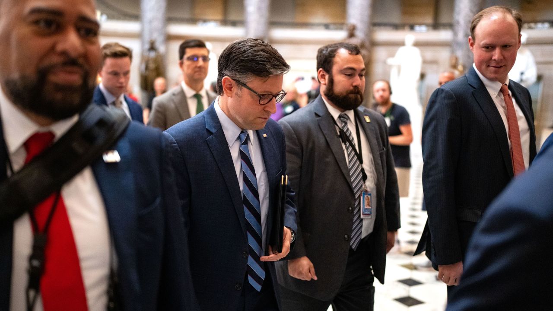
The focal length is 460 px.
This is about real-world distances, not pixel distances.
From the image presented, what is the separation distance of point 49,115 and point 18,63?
13cm

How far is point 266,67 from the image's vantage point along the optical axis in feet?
6.97

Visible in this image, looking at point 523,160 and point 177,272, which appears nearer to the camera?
point 177,272

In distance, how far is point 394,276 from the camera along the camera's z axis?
5.16 m

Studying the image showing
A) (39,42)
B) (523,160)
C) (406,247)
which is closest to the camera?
(39,42)

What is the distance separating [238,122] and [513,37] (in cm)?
158

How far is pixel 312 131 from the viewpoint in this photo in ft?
9.24

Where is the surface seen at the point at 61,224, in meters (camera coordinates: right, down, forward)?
(-0.51, 0.16, 1.10)

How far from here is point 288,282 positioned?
111 inches

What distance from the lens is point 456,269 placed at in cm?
246

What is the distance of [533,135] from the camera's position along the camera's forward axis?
8.62ft

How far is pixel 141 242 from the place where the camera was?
1.23 meters

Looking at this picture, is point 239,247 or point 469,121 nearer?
point 239,247

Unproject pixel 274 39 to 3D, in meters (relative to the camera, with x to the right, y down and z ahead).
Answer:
(-0.08, -5.77, 23.12)

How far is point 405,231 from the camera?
23.3 feet

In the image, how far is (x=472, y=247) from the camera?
83 cm

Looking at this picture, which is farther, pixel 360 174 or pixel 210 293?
pixel 360 174

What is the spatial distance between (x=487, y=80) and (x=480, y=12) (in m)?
0.45

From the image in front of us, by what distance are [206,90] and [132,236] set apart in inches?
142

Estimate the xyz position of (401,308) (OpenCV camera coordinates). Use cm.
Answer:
(116, 142, 430)

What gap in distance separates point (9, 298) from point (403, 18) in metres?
26.8

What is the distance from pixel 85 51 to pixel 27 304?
0.61 metres

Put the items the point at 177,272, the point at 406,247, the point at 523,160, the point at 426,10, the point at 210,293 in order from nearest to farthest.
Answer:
the point at 177,272, the point at 210,293, the point at 523,160, the point at 406,247, the point at 426,10
